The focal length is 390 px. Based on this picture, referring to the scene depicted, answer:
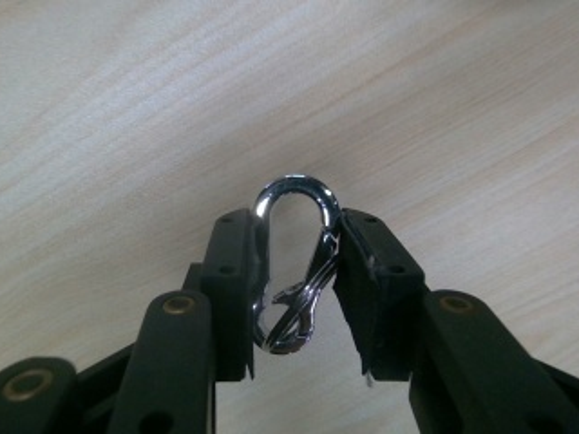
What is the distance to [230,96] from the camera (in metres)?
0.123

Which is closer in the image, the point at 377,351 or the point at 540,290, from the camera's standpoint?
the point at 377,351

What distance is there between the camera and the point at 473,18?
130mm

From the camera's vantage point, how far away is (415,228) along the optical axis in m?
0.144

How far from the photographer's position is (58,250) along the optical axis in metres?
0.125

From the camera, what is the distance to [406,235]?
144 mm

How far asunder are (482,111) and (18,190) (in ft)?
0.512

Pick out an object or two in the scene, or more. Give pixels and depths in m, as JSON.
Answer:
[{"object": "small silver carabiner clip", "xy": [292, 263], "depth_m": 0.137}]

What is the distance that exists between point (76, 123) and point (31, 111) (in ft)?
0.046

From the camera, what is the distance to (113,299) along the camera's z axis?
13.2cm

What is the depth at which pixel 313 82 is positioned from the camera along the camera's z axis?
127mm

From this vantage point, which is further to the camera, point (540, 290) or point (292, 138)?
point (540, 290)

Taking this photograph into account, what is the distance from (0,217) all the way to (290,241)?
0.096m

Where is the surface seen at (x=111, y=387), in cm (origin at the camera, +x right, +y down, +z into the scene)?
(-3.0, 2.8, 6.2)

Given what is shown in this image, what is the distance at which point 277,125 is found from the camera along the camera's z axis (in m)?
0.128

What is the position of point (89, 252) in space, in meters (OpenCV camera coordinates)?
(-0.068, 0.012, 0.127)

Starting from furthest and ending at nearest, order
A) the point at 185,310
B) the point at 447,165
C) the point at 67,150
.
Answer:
1. the point at 447,165
2. the point at 67,150
3. the point at 185,310

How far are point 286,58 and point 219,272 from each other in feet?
0.260
